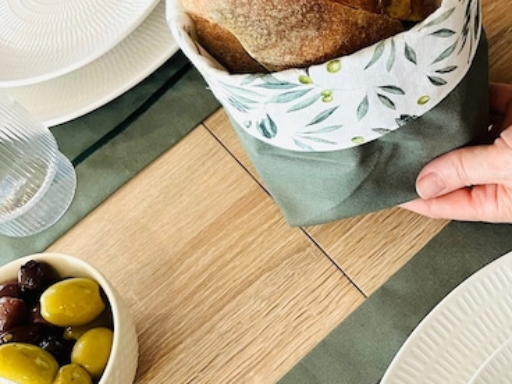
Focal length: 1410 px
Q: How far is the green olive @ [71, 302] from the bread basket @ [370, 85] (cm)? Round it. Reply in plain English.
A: A straight line from the green olive @ [71, 302] to the bread basket @ [370, 85] would be 20 centimetres long.
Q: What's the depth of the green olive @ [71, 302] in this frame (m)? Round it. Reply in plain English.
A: The depth of the green olive @ [71, 302] is 0.73 metres.
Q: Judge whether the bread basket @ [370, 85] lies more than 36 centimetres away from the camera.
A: Yes.
